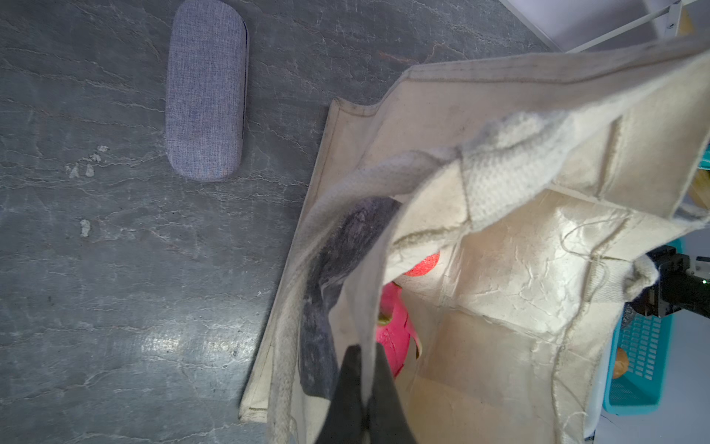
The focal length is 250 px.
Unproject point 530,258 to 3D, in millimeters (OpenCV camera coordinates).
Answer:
(173, 37, 251)

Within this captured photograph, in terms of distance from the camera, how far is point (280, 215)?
0.290m

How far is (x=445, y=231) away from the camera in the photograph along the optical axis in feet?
0.276

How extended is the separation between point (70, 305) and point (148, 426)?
0.131 metres

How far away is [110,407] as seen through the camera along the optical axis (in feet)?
0.767

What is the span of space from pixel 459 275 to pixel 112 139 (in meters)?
0.390

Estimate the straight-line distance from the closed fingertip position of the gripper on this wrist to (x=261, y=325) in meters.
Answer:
0.231

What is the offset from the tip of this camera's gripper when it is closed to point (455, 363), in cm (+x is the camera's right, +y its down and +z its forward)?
(11.6, 11.0, 20.2)

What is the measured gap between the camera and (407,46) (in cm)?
35.5

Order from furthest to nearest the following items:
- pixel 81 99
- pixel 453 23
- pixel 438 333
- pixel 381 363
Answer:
pixel 453 23
pixel 438 333
pixel 81 99
pixel 381 363

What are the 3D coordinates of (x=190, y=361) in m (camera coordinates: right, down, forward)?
(-0.175, 0.138, 0.259)

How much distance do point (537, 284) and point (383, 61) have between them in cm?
31.5

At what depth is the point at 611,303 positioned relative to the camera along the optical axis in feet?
0.742

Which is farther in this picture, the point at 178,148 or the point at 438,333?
the point at 438,333

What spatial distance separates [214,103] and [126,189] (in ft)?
0.368

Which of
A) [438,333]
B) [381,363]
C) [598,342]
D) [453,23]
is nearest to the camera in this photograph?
[381,363]

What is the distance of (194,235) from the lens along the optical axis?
25.6 cm

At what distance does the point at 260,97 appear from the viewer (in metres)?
0.278

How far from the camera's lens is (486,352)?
29.0cm

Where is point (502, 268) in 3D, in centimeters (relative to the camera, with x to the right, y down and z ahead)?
(16.0, 5.1, 27.6)

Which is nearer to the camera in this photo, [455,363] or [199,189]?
[199,189]

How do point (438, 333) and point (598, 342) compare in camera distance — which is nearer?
point (598, 342)

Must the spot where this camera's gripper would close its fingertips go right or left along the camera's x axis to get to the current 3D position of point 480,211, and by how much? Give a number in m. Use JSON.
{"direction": "right", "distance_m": 0.038}

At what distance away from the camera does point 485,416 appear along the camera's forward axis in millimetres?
261

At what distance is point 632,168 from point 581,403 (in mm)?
257

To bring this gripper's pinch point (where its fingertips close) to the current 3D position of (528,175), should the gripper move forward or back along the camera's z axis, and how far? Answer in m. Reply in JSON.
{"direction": "back", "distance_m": 0.026}
